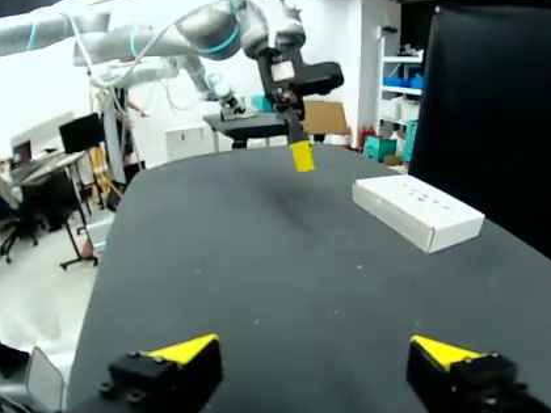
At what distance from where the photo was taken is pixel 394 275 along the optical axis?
0.309 metres

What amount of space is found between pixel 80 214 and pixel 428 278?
2026 mm

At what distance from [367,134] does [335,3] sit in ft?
6.526

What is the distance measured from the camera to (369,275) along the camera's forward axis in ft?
1.025

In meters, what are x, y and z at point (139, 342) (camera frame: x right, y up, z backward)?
(-0.143, -0.132, -0.230)

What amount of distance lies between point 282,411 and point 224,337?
0.309 feet

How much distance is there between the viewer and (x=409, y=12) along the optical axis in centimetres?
286.5

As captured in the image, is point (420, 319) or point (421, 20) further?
point (421, 20)

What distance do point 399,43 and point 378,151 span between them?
1.921m

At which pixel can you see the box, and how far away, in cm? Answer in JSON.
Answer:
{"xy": [416, 210], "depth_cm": 37.8}

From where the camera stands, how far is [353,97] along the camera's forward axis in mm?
3456

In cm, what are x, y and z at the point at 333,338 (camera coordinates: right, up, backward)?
(5.3, -12.3, -23.1)

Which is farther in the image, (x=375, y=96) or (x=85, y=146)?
(x=375, y=96)

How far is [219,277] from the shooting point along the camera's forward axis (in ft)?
1.069

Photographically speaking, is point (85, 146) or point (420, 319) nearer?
point (420, 319)

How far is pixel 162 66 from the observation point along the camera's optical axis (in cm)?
141.7

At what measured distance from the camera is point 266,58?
1.152 feet

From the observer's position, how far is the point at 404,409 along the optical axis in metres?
0.153
